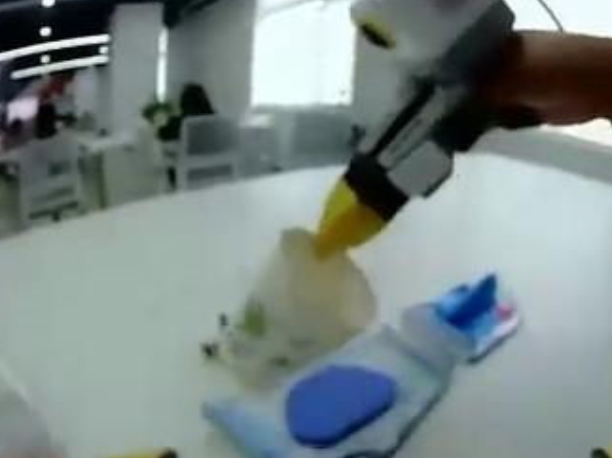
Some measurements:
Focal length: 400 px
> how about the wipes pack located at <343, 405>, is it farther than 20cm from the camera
yes
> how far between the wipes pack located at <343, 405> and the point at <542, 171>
about 175cm
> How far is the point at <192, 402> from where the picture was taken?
about 34cm
